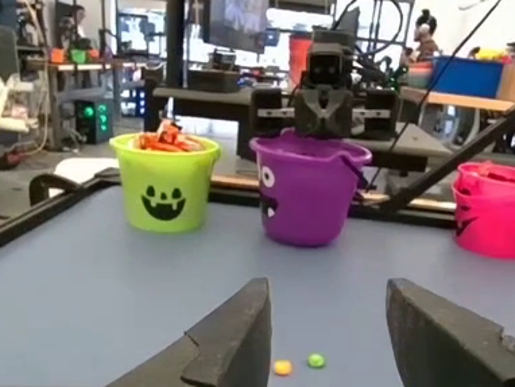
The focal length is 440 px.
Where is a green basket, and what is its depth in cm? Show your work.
Location: (165, 177)
Opposite edges: (122, 181), (209, 186)
Apparent span = sqrt((209 - 122)^2 + (186 - 181)^2) = 87 px
Physical span: about 11.6 cm
Depth = focal length * physical span / apparent span = 440 * 11.6 / 87 = 58.7 cm
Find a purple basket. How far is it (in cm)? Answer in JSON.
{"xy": [310, 166], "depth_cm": 53.7}
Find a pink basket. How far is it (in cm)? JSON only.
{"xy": [503, 193], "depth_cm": 60.5}
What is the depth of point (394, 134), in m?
0.575
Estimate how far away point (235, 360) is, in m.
0.069
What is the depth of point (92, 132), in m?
4.740
